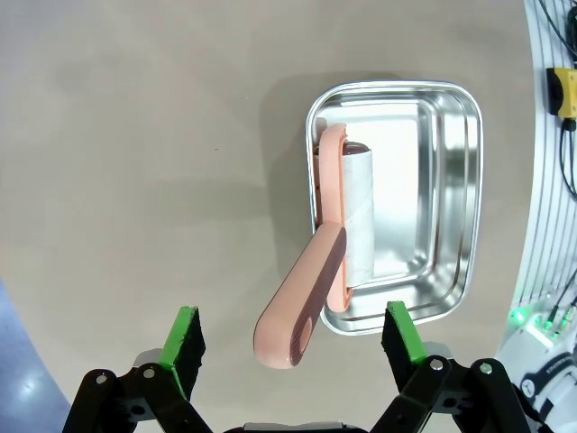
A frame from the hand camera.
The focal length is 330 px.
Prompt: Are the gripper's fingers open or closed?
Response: Open

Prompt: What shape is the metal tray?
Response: Rectangular with rounded corners

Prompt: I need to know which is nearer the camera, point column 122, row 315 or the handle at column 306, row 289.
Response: The handle at column 306, row 289

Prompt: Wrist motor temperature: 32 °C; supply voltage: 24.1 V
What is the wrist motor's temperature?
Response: The wrist motor's temperature is 32 °C.

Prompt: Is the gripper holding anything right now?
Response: No, its green-tipped fingers are apart with nothing between them.

